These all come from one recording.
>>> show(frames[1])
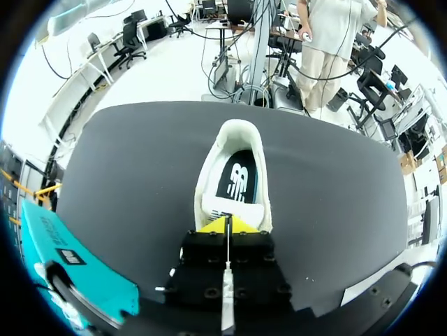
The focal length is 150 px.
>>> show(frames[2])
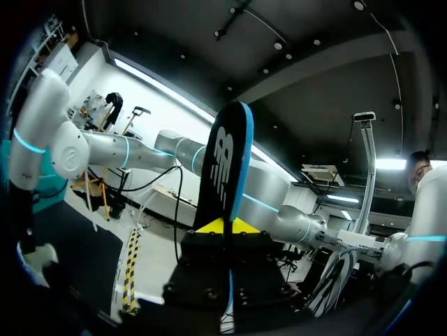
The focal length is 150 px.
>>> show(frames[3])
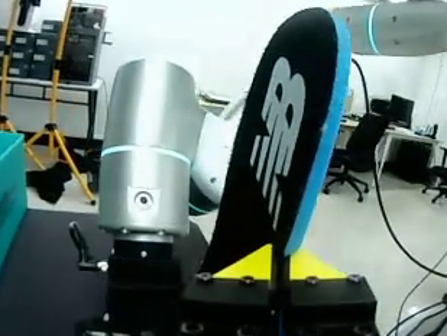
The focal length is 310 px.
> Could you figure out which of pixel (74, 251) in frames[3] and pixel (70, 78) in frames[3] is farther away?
pixel (70, 78) in frames[3]
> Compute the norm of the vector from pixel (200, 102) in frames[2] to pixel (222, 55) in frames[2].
1.08 m
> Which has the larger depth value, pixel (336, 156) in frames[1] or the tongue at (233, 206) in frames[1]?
pixel (336, 156) in frames[1]
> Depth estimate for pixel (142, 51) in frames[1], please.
2.07 m
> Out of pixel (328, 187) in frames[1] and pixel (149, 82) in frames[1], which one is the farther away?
pixel (149, 82) in frames[1]
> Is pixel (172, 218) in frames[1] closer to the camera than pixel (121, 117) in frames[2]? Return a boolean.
true
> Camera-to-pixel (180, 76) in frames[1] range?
1.64 m
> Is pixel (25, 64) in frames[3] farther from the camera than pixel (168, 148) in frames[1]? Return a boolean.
true
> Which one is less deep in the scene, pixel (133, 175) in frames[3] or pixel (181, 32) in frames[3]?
pixel (133, 175) in frames[3]
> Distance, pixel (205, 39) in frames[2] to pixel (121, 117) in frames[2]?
2.25 m
